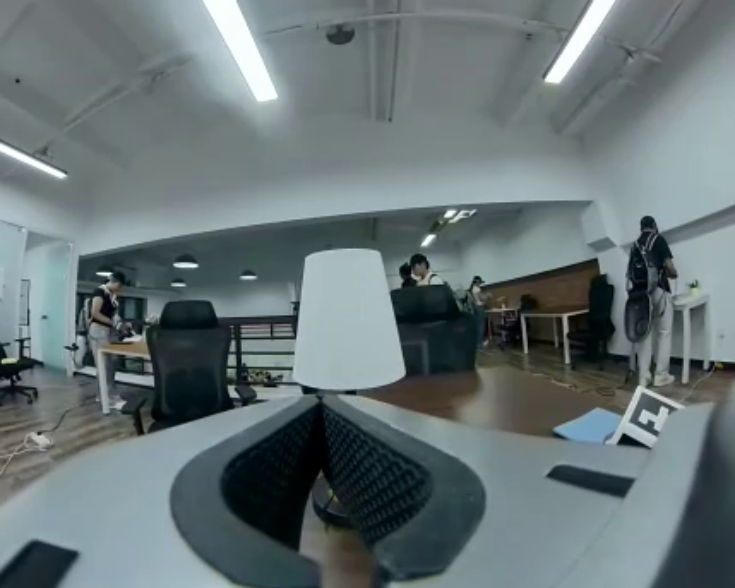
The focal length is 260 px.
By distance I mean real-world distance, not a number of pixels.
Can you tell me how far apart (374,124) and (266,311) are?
4.186 meters

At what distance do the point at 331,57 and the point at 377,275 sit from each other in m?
3.110

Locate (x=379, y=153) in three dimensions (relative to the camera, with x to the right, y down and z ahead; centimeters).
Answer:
(19.6, -181.2, 306.8)

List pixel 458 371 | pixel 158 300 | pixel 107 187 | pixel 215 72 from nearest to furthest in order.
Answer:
pixel 458 371, pixel 215 72, pixel 107 187, pixel 158 300

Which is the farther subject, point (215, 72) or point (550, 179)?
point (550, 179)

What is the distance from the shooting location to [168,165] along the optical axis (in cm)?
300.8

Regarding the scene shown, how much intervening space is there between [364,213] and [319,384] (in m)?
2.979

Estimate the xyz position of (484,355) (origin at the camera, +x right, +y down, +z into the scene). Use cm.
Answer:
(240.7, 128.5, 520.9)

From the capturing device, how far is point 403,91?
2576 mm

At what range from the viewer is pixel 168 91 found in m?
2.056

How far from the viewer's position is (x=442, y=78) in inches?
98.09

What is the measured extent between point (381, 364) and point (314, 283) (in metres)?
0.140

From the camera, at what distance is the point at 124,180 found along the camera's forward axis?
3.004m

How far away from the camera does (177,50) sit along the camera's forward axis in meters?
1.568

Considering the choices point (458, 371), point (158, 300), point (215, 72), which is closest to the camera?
point (458, 371)

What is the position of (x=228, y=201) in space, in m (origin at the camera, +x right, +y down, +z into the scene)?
(-1.864, -1.248, 3.024)

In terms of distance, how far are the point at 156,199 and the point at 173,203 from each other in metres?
0.393

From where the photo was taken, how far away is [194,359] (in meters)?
1.349

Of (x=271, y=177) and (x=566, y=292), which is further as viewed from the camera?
(x=566, y=292)

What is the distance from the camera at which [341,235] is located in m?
5.429

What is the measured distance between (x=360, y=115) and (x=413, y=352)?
128.26 inches

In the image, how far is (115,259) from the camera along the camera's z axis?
4.499m

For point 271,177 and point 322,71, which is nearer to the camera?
point 322,71
